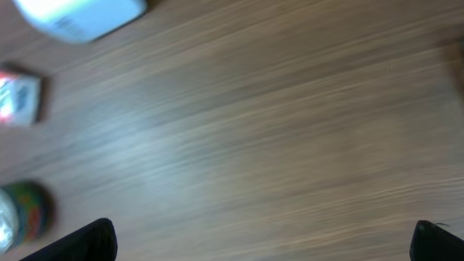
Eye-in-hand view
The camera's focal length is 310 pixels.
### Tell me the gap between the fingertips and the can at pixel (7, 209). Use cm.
~34.5 cm.

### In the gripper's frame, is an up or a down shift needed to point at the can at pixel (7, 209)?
Down.

